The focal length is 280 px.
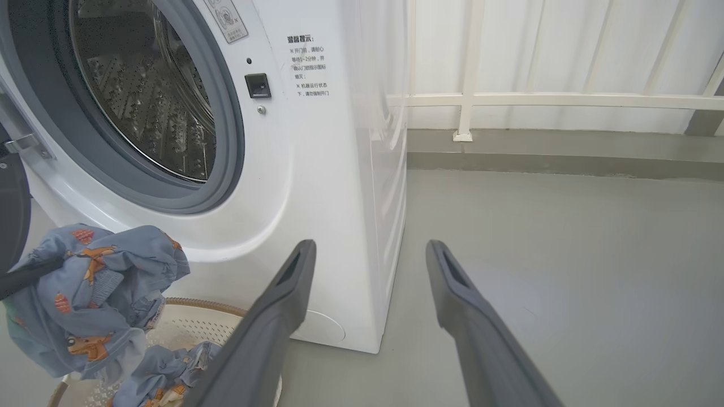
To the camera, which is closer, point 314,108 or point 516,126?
point 314,108

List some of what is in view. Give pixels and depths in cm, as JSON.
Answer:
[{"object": "white railing", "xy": [537, 100], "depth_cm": 92.9}]

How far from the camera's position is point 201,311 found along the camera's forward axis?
1.533 feet

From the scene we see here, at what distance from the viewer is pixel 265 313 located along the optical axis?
2.72 inches

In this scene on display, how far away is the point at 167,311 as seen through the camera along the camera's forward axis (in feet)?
1.549

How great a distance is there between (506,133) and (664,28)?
52.8 cm

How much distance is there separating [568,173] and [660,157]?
10.29 inches

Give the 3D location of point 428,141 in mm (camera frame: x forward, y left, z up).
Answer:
(1098, -266, 233)

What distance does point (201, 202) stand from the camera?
37.4 cm

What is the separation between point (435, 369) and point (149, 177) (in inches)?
21.46

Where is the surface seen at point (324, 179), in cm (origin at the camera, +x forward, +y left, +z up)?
(28.2, 3.5, 2.2)

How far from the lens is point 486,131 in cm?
112.8

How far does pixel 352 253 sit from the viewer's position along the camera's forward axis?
333mm

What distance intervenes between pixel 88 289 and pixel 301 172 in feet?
0.700

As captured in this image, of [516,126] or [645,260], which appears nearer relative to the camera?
[645,260]

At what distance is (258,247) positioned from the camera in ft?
1.221

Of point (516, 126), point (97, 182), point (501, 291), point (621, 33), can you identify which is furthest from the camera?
point (516, 126)

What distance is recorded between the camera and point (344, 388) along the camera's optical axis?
45.0cm
